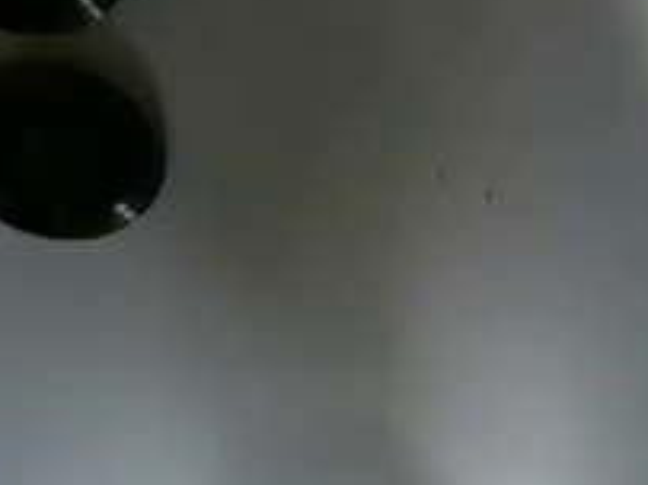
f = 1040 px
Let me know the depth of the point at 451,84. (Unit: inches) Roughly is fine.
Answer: Roughly 3in.
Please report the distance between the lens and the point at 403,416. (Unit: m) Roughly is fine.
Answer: Roughly 0.09m.
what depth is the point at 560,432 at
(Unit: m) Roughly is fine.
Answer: Roughly 0.09m.
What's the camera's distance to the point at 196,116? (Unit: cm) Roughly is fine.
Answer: Roughly 7cm.
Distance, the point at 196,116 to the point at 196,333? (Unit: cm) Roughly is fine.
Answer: Roughly 2cm.
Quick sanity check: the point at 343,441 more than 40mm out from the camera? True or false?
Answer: True.
